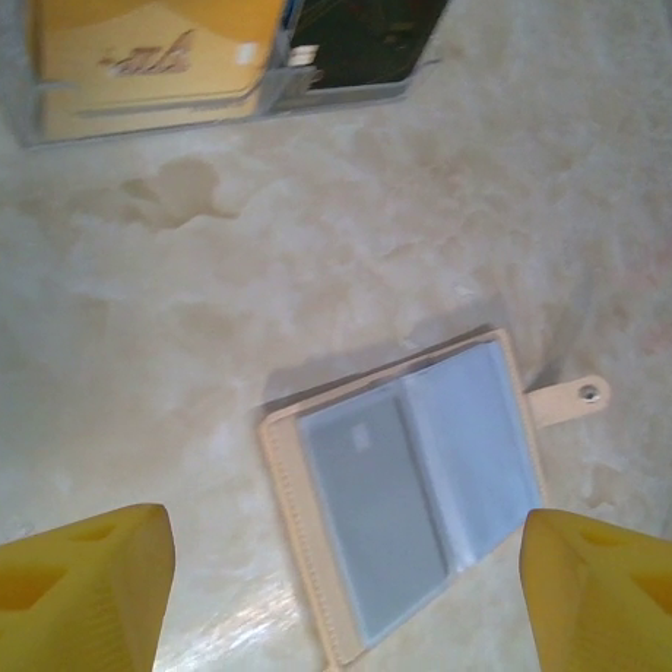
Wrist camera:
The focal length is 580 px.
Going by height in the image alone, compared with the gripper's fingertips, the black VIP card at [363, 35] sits higher.
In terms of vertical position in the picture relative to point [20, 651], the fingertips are further up.
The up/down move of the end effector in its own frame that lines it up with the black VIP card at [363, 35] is 3 inches up.
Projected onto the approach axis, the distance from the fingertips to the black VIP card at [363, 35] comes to 8 inches.
